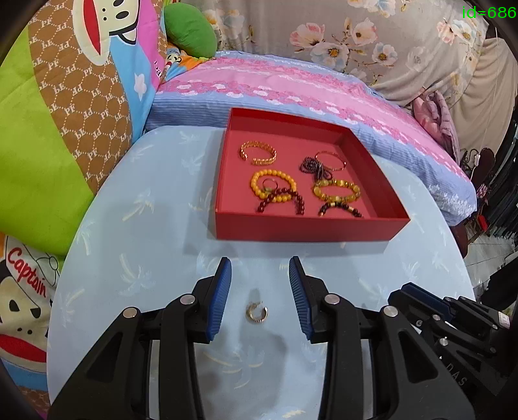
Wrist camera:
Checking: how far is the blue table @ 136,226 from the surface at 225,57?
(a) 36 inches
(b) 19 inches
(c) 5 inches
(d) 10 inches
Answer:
a
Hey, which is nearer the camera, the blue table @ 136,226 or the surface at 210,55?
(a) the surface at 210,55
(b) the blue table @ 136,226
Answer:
b
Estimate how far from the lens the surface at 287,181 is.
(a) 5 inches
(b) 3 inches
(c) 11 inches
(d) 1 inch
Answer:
c
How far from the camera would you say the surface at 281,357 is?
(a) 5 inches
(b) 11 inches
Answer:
a
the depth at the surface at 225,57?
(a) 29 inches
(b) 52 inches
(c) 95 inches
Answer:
a
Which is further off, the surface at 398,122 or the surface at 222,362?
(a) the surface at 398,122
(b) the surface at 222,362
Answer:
a
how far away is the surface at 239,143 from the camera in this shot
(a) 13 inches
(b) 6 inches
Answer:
a
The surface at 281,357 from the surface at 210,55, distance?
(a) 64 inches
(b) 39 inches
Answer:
b
